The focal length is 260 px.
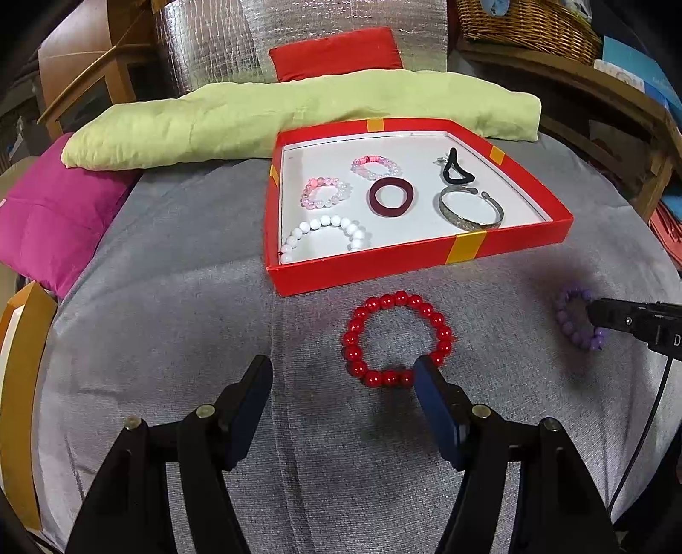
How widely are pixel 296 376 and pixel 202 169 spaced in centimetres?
36.7

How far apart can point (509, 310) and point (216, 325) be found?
0.200 meters

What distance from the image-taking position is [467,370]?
129 mm

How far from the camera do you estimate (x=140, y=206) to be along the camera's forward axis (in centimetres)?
29.9

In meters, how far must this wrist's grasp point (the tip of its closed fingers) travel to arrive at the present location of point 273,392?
0.043

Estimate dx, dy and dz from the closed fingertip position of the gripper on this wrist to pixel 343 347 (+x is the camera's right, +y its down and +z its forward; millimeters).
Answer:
(2, -3, 17)

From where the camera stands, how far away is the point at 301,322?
0.536 ft

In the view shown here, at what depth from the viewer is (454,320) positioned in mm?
150

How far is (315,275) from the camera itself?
6.50 inches

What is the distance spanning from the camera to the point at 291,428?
0.398 ft

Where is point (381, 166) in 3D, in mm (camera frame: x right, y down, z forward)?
(46, -141, 266)

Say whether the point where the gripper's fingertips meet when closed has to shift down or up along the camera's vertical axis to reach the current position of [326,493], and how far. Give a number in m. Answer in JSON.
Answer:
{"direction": "down", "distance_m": 0.062}

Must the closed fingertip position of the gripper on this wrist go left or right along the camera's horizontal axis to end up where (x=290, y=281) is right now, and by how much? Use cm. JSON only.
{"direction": "left", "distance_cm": 3.2}

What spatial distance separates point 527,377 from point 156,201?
462 millimetres

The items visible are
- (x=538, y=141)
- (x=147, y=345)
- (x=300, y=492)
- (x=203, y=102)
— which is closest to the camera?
(x=300, y=492)

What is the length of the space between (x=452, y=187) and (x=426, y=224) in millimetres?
63

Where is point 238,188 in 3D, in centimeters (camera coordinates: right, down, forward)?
(-12.6, -12.7, 28.5)

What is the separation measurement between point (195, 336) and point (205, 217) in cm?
15.3

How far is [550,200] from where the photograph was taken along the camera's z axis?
0.601ft

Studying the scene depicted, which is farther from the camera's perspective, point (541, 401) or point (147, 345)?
point (147, 345)

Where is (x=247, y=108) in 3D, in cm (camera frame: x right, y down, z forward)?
(-12.6, -25.0, 27.3)

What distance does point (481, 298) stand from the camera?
0.156 m

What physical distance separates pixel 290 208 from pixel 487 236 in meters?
0.173

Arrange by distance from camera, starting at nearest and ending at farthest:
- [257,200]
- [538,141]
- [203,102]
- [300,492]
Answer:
[300,492]
[257,200]
[203,102]
[538,141]

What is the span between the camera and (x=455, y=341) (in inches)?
5.57

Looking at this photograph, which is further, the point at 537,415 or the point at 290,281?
the point at 290,281

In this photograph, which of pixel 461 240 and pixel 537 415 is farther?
pixel 461 240
